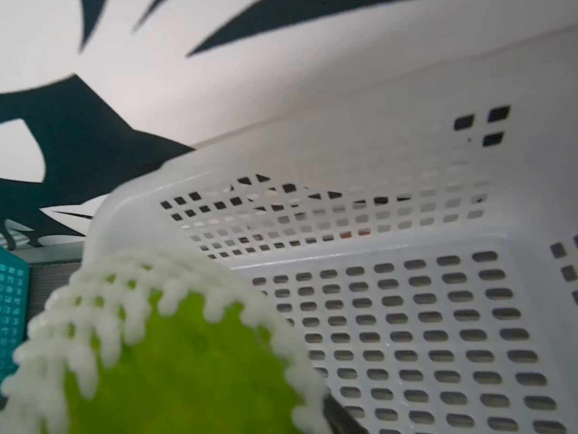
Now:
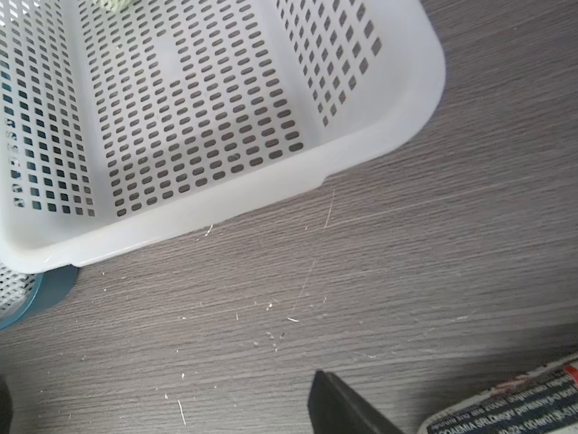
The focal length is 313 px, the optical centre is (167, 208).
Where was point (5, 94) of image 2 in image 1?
out of view
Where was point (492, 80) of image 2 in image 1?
out of view
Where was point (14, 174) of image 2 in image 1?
out of view
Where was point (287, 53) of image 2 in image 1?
out of view
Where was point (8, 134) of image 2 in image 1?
out of view
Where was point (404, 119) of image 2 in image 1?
out of view
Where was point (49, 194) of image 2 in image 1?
out of view
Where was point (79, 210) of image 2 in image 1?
out of view
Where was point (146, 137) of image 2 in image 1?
out of view
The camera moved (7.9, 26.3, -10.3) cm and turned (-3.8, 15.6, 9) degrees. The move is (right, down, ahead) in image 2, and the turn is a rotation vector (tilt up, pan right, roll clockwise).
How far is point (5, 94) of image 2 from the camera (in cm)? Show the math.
Same point in image 1: out of view, so can't triangulate
Depth by eye ≈ 24.5 cm
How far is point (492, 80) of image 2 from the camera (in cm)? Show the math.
Same point in image 1: out of view, so can't triangulate
Depth by eye ≈ 21.1 cm
